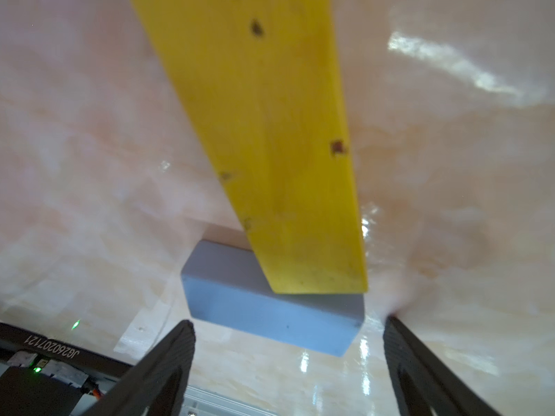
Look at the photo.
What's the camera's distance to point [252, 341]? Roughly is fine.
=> About 138 mm from the camera.
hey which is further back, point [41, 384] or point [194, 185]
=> My answer is point [41, 384].
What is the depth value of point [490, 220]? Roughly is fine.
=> Roughly 63 mm.
